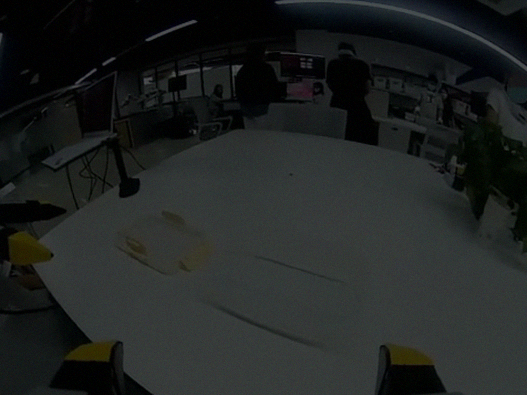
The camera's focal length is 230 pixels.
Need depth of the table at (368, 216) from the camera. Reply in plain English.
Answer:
Seen from the camera, the table at (368, 216) lies at a depth of 0.466 m.
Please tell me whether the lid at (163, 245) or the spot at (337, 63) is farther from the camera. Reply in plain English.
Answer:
Seen from the camera, of the lid at (163, 245) and the spot at (337, 63) the further one is the spot at (337, 63).
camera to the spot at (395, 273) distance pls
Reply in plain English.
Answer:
The distance from the camera to the spot at (395, 273) is 0.312 m.
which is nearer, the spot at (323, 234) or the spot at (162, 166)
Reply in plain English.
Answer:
Comparing the spot at (323, 234) and the spot at (162, 166), the smaller distance from the camera belongs to the spot at (323, 234).
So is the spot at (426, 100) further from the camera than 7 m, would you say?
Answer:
no
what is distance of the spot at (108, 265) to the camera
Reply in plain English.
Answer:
The spot at (108, 265) is at a depth of 0.327 m.
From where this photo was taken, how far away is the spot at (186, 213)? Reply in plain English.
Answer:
The spot at (186, 213) sits 0.478 m from the camera.
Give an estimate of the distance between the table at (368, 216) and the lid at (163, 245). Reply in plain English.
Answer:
Going straight from the table at (368, 216) to the lid at (163, 245) covers 0.413 m.
